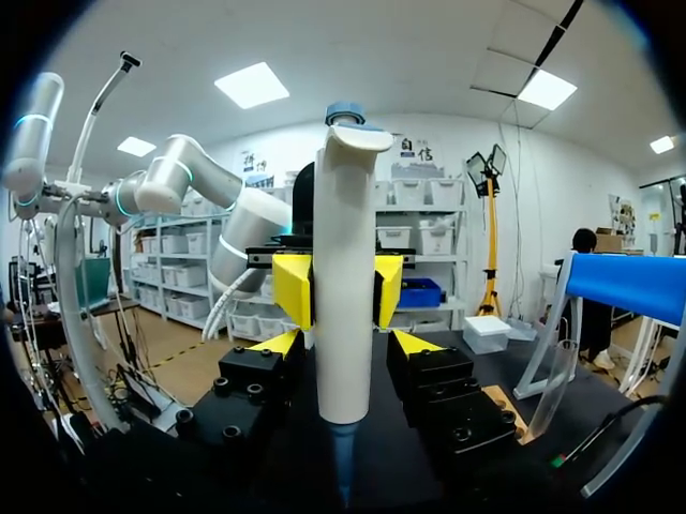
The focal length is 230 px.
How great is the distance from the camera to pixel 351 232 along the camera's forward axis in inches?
3.22

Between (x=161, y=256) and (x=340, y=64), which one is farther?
(x=161, y=256)

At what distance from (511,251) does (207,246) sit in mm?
3342

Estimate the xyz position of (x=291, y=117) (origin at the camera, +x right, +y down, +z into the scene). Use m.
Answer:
(-0.700, -1.645, 2.395)

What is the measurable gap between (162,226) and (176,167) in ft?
9.691

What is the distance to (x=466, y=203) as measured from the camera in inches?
67.77

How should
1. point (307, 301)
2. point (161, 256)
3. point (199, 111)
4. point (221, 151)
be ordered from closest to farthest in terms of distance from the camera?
point (307, 301) < point (199, 111) < point (161, 256) < point (221, 151)

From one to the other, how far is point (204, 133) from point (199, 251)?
1.730 metres

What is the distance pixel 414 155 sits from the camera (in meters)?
2.273

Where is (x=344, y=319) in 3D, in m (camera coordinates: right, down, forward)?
(-0.001, 0.026, 0.082)

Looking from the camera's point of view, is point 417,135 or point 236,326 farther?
point 417,135

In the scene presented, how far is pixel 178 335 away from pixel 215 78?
2.823 meters

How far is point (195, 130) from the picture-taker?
226.8 cm

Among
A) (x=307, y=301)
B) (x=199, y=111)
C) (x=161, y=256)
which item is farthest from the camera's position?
(x=161, y=256)

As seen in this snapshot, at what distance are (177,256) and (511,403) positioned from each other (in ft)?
10.283

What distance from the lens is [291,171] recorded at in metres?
2.026

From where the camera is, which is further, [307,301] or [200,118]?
[200,118]

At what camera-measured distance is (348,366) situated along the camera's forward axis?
84mm

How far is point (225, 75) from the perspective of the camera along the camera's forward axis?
141.9 centimetres

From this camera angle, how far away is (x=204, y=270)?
101.44 inches

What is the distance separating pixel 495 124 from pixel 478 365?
294.1cm

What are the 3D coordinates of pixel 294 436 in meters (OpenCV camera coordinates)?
(-0.079, 0.277, 0.244)

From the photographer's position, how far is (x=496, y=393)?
20.3 cm
